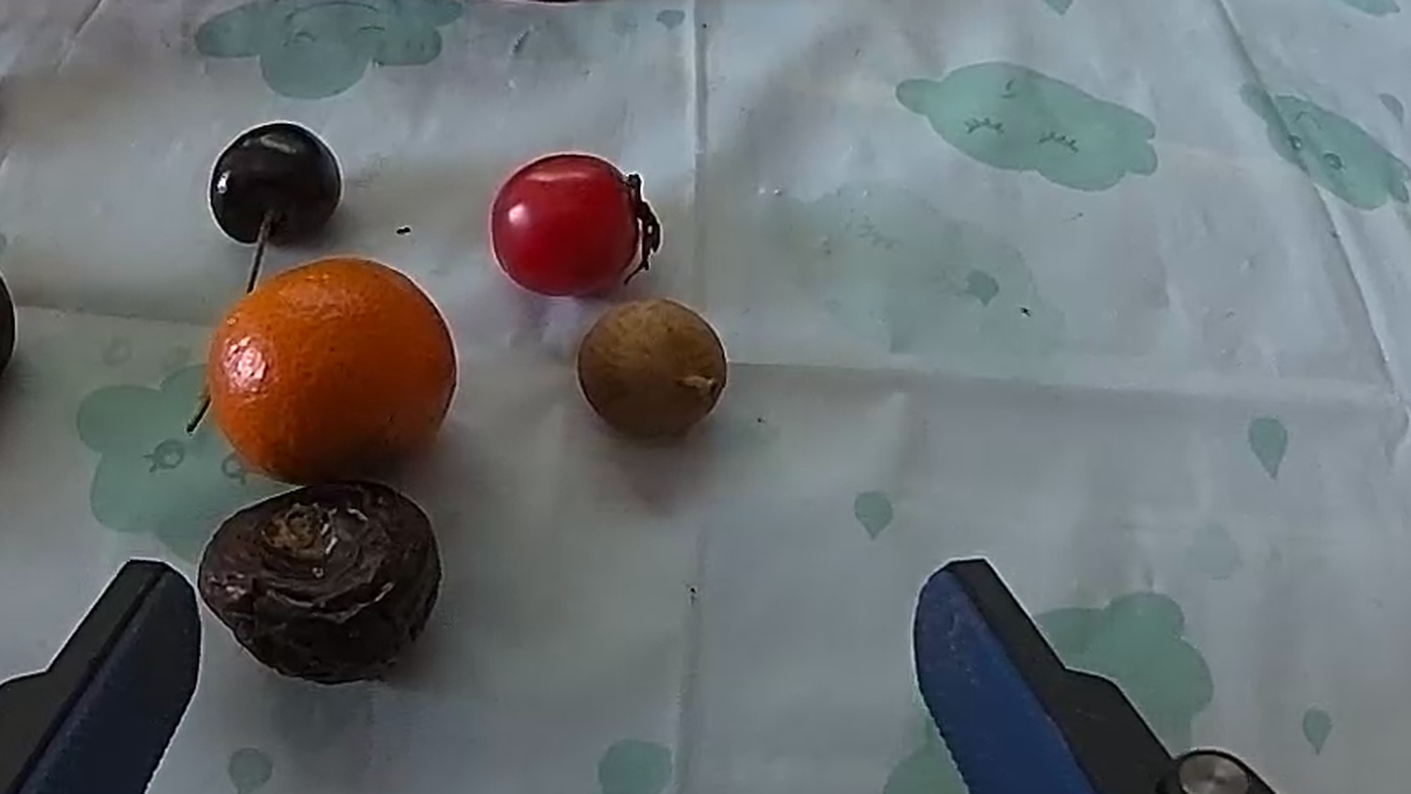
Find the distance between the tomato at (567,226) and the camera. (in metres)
Estimated at 0.190 metres.
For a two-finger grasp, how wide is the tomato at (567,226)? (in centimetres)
It measures about 3.1 centimetres.
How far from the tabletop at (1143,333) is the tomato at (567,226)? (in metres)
Around 0.130 metres, point to point.
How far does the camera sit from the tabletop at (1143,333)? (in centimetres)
It's 19.9 centimetres away.
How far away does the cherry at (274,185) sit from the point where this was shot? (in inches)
It's roughly 7.9 inches from the lens.
